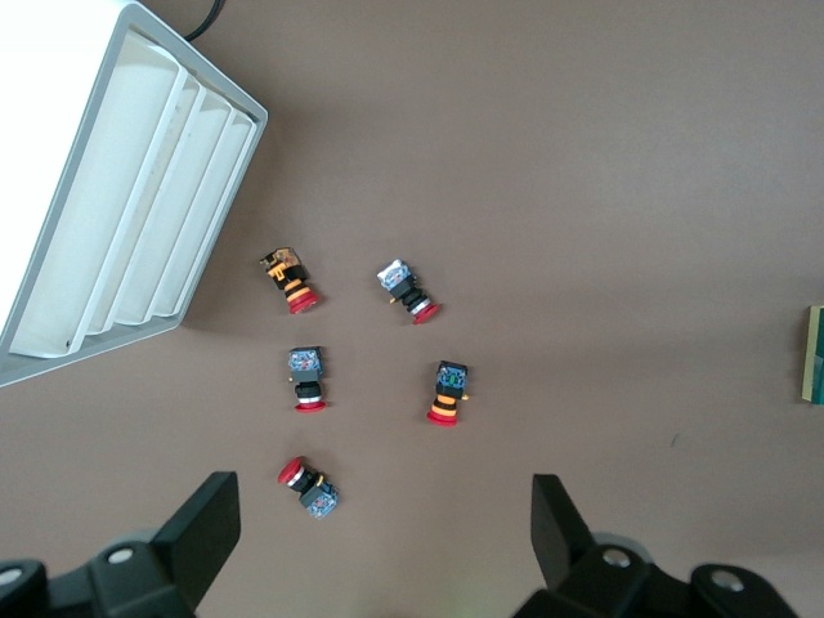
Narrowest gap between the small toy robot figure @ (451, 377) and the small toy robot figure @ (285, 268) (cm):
16.8
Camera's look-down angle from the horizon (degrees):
83
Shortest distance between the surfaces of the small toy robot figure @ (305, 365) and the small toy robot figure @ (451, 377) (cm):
12.9
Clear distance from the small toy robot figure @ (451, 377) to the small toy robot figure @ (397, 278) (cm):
5.4
